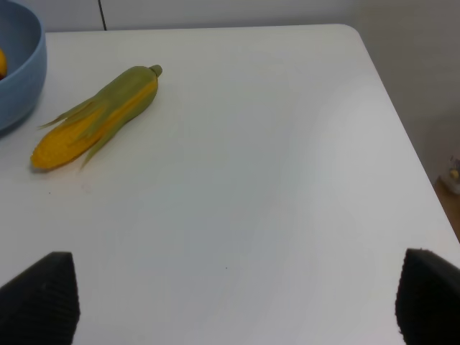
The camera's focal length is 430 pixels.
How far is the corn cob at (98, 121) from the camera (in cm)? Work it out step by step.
Actual size ≈ 17.1 cm
Endpoints: (32, 165), (157, 83)
Apparent size = √((157 − 32)² + (165 − 83)²) = 149 px
Depth = focal length × actual size / apparent size = 430 × 17.1 / 149 = 49.3 cm
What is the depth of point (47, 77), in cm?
58.1
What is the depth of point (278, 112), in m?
0.551
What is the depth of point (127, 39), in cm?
64.3
